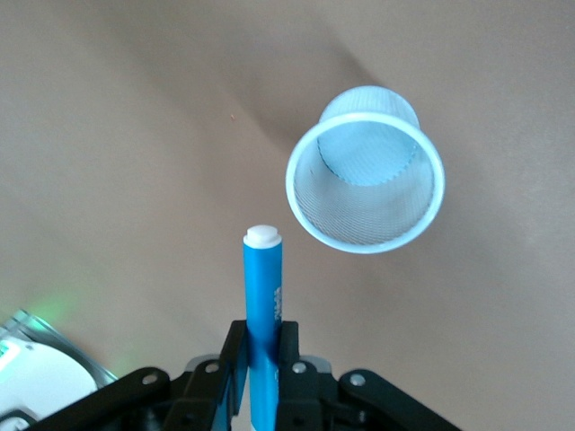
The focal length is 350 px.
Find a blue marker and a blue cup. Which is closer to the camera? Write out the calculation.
Blue marker: pixel (262, 296), depth: about 13.9 cm
Blue cup: pixel (367, 180), depth: about 29.0 cm
Comparison: 13.9 < 29.0
Closer to the camera: blue marker
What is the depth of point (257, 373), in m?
0.15
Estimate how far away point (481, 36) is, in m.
0.23
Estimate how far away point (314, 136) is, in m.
0.19
